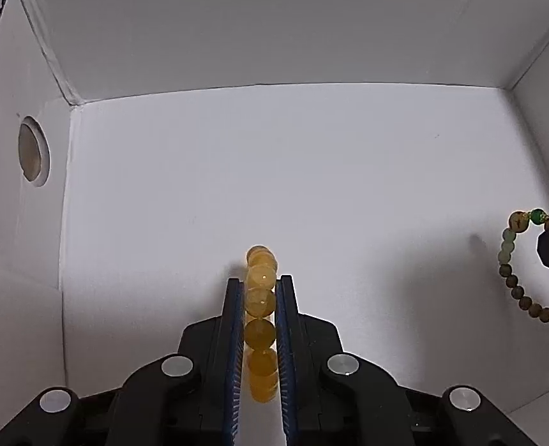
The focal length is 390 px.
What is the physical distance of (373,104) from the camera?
235mm

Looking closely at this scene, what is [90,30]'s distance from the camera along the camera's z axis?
0.16 meters

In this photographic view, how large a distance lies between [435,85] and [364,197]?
113mm

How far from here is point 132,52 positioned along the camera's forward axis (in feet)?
0.60

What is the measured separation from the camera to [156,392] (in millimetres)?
67

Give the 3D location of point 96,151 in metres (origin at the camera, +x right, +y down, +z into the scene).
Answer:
(-0.099, -0.039, 0.200)

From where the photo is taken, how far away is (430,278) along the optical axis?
20.0cm

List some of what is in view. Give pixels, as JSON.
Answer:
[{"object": "brown wooden bead bracelet", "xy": [525, 283]}, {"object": "yellow bead bracelet", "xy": [261, 335]}]

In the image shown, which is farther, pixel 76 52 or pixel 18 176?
pixel 76 52

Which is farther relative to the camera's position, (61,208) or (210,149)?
(210,149)

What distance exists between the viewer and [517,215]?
0.571 feet

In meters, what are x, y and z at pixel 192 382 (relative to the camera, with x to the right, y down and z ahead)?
(-0.016, 0.032, 0.073)

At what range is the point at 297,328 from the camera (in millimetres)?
95

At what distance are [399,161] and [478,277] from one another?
83 mm

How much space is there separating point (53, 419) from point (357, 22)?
0.705ft

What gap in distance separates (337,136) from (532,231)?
145 mm

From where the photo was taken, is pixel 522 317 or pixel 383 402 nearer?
pixel 383 402

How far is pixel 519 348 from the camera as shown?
0.19 meters
